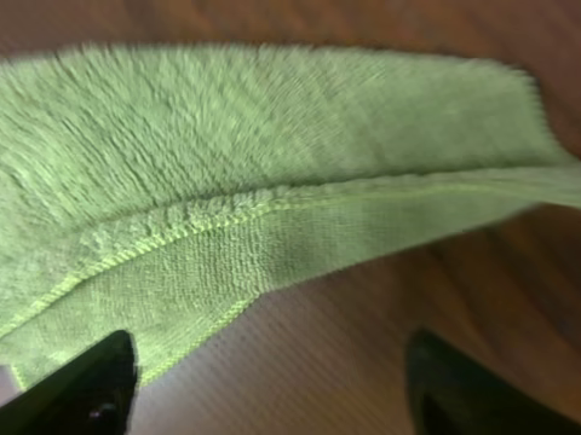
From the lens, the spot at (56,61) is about 0.15 m away.
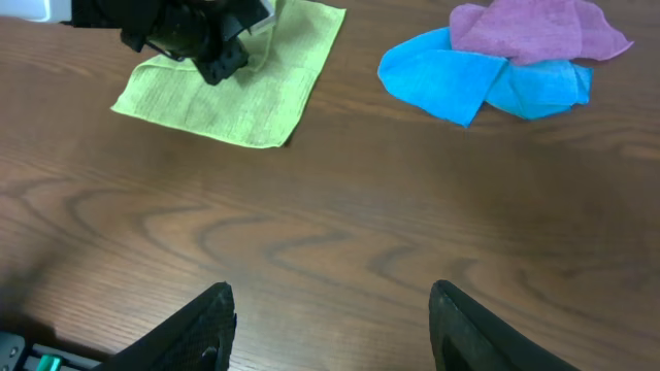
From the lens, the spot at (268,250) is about 0.43 m away.
